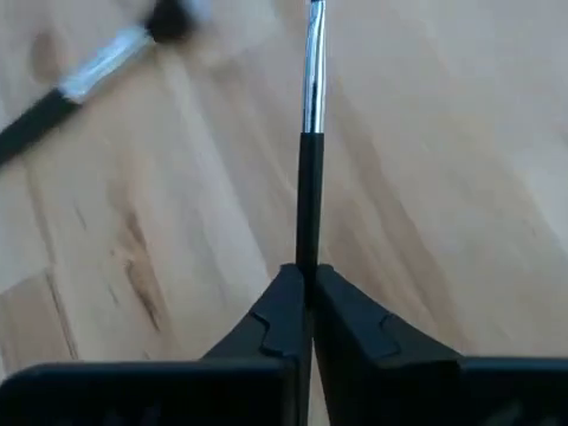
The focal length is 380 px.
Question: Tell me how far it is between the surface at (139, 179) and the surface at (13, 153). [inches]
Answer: roughly 2.8 inches

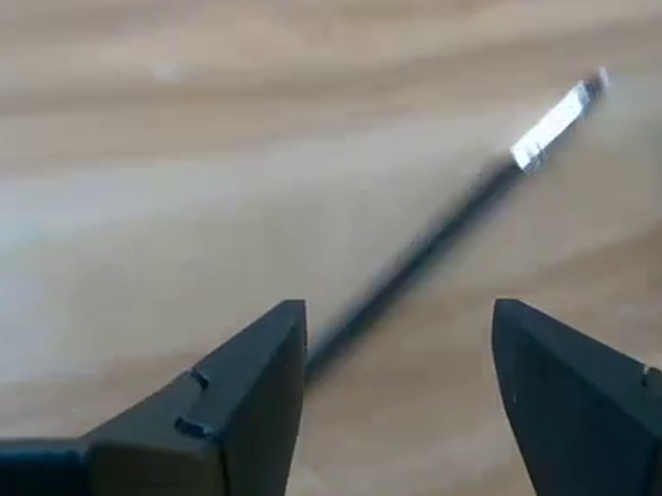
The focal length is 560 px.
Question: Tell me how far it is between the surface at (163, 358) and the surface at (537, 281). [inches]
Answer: roughly 4.1 inches

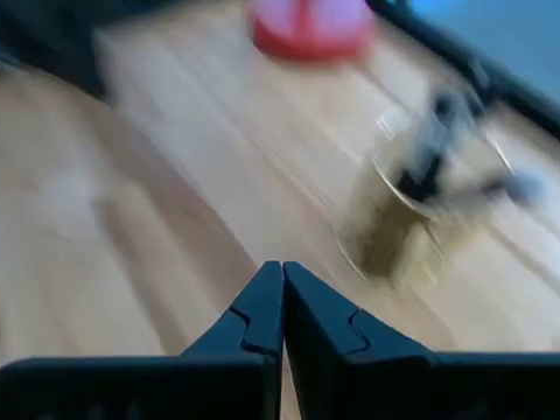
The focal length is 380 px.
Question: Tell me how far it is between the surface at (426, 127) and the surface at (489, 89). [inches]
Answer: roughly 1.5 inches

